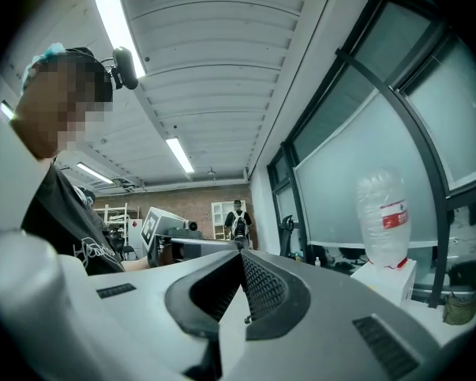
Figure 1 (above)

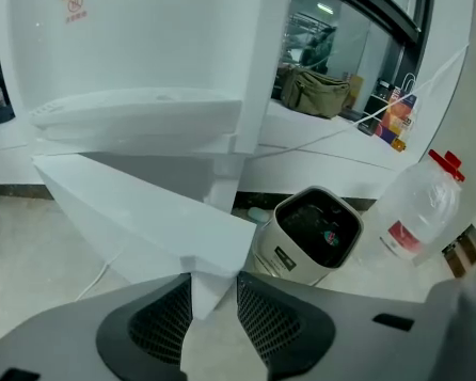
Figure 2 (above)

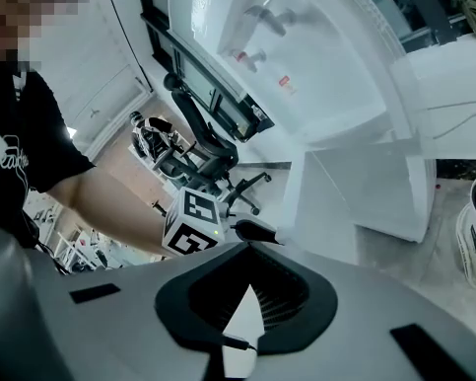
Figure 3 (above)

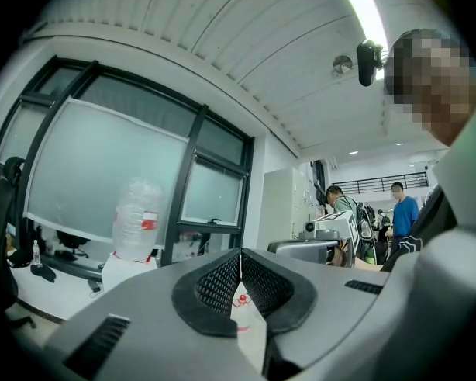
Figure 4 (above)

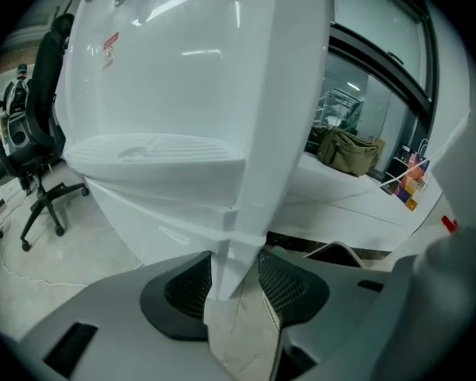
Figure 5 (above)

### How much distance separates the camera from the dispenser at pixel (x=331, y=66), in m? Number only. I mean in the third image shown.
0.16

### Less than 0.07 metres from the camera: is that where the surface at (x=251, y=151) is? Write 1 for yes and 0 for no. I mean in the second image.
0

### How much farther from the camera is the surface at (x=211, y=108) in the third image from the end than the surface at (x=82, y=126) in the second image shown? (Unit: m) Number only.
2.11

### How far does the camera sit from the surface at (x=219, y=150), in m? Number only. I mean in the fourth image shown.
1.67

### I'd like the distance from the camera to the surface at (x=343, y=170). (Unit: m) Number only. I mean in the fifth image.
0.39

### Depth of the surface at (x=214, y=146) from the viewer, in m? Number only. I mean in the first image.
2.57

